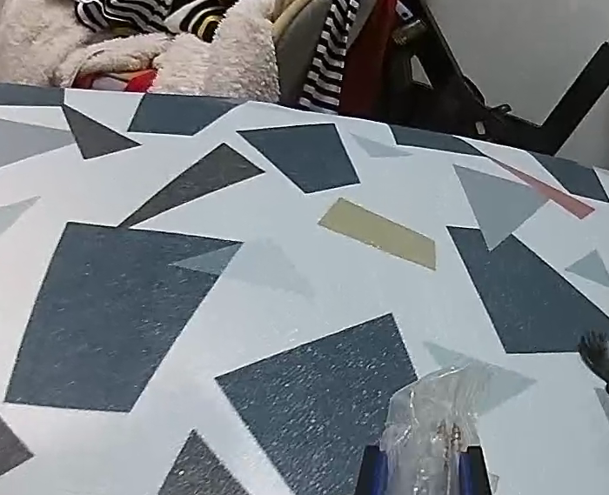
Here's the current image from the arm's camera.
(1) what's the real distance pixel x=288, y=478 to pixel x=34, y=408
[A] 7.8 cm
[B] 11.9 cm
Solution: [B] 11.9 cm
(2) what's the real distance pixel x=432, y=231 to pixel x=471, y=37
[A] 110.5 cm
[B] 51.6 cm
[C] 75.5 cm
Solution: [A] 110.5 cm
(3) what's the real distance pixel x=331, y=2 to pixel x=244, y=26
[A] 26.1 cm
[B] 101.1 cm
[C] 51.4 cm
[D] 13.3 cm
Solution: [D] 13.3 cm
(4) Measured from the camera, is pixel x=432, y=231 farther than pixel x=302, y=24?
[A] No
[B] Yes
Solution: [A] No
